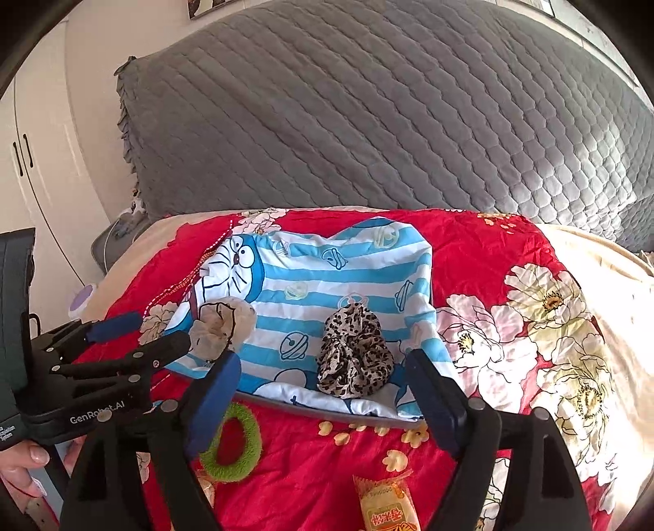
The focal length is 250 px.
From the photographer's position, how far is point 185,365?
0.746ft

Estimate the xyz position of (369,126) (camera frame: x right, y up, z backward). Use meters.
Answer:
(0.091, 0.328, -0.435)

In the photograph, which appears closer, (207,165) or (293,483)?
(293,483)

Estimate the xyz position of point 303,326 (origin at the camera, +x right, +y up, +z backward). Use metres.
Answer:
(-0.025, -0.049, -0.294)

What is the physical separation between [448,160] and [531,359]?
421mm

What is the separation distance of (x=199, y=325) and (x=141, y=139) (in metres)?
0.69

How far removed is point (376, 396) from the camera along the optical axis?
0.688ft

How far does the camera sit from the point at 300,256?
366 mm

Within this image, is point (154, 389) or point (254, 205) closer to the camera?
point (154, 389)

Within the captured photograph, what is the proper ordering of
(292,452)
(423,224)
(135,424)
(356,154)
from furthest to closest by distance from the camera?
(356,154) > (423,224) > (292,452) > (135,424)

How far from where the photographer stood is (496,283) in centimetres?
28.0

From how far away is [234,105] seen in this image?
1.462 ft

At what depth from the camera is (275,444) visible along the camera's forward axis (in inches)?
7.90

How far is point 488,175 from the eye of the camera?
16.78 inches

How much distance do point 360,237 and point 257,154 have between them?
36.5 cm

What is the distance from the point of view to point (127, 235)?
72.9 cm

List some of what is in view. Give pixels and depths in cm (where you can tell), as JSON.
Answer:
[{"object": "yellow snack packet", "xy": [386, 509]}, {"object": "red flowered cover", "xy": [482, 253], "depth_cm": 32.0}, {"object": "leopard scrunchie", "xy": [354, 351], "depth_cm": 24.8}]

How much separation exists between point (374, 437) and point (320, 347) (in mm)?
115
